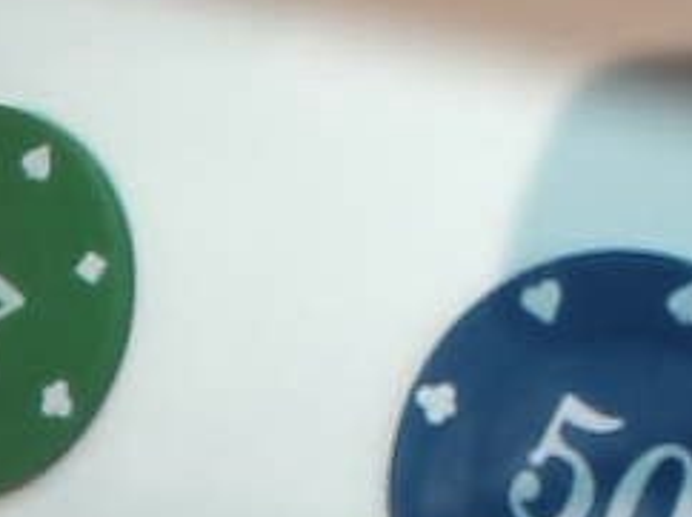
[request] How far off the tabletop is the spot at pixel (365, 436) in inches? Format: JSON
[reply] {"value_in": 0.0}
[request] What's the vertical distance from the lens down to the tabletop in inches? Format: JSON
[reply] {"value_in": 4.1}
